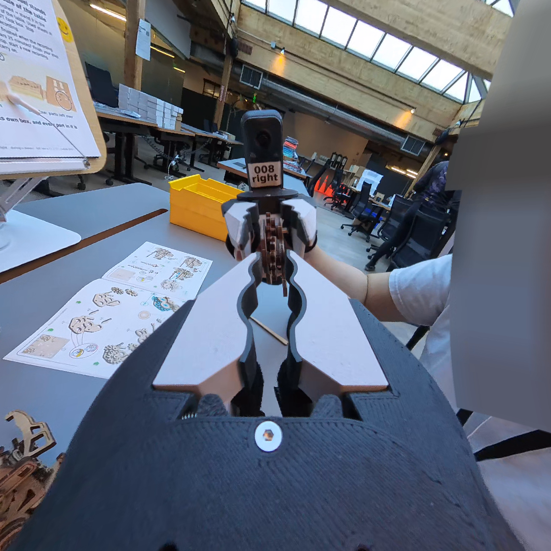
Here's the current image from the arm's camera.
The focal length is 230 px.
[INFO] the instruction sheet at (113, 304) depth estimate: 0.319m
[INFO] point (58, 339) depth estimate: 0.259m
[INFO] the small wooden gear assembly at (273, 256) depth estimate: 0.148m
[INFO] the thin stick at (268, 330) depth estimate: 0.386m
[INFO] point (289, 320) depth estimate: 0.423m
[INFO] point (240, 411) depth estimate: 0.251m
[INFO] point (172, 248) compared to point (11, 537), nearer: point (11, 537)
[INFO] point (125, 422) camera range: 0.056m
